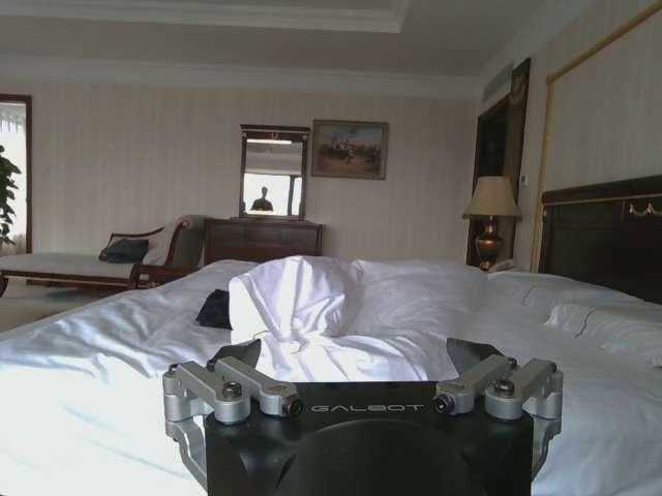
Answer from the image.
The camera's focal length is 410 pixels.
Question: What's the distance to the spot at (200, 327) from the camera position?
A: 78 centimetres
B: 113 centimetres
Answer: B

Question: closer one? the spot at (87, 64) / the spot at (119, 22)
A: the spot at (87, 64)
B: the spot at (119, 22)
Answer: B

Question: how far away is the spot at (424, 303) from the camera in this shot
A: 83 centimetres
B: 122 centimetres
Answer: B

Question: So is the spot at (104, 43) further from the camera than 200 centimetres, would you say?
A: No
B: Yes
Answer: B

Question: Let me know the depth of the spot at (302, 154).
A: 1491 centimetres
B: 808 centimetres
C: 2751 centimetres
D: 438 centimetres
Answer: D

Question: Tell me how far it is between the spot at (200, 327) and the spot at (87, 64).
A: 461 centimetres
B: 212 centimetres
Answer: A

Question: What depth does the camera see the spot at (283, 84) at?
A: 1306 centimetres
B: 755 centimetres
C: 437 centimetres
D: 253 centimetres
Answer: C

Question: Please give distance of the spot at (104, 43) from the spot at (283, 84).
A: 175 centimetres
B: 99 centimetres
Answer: A

